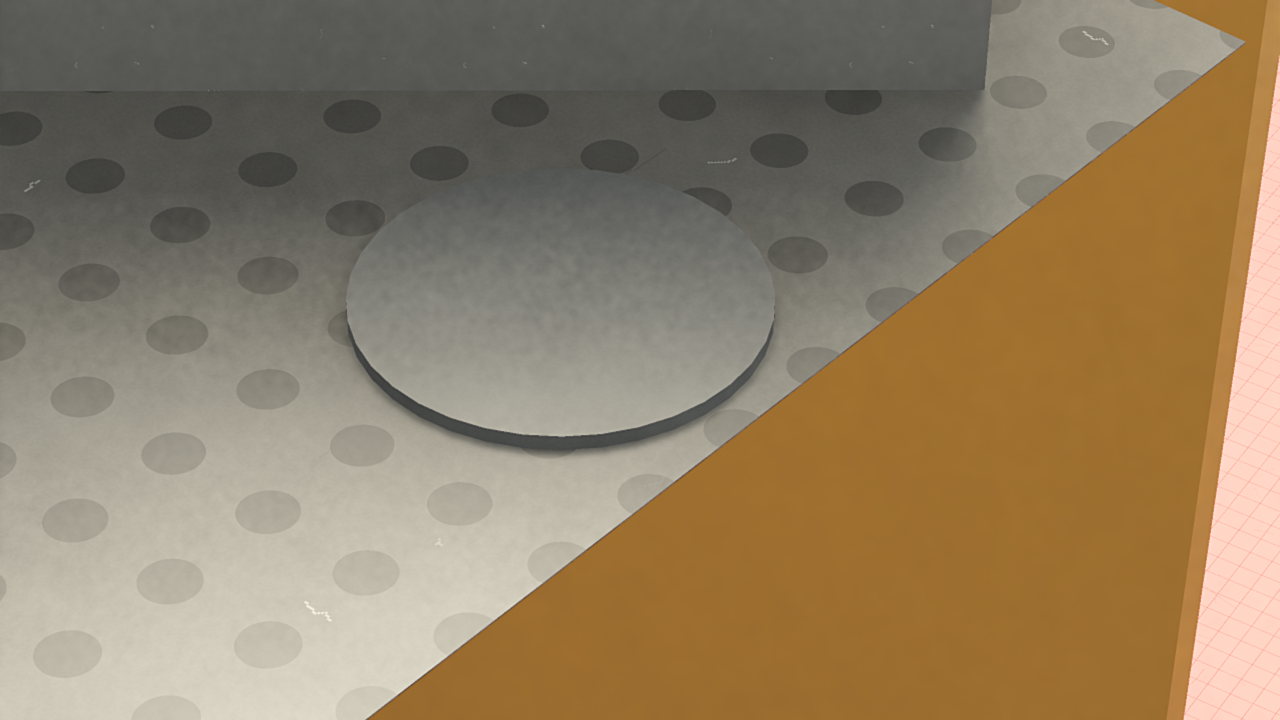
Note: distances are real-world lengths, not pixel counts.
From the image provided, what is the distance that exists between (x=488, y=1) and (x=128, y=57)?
9.2 centimetres

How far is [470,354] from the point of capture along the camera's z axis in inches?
34.02

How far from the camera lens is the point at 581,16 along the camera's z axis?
3.077ft

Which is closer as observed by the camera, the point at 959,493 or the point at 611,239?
the point at 611,239

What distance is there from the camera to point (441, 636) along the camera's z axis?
79.8 centimetres

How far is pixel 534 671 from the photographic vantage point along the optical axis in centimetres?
181.4

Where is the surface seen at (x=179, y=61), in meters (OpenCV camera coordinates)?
(-0.116, -0.075, 0.944)

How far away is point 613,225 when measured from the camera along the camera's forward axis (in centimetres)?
90.2

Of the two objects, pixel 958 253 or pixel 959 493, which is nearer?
pixel 958 253

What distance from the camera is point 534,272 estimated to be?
88.8 cm

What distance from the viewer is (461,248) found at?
2.935 ft

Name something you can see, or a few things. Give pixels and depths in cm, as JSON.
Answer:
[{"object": "coaster", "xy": [560, 308], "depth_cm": 87.8}]

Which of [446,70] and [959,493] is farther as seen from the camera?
[959,493]

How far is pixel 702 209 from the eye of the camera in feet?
2.978

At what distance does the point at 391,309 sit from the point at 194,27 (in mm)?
108

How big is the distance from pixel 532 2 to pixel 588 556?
2.717 ft

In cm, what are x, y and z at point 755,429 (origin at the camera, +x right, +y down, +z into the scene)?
(5.0, 3.0, 163.2)
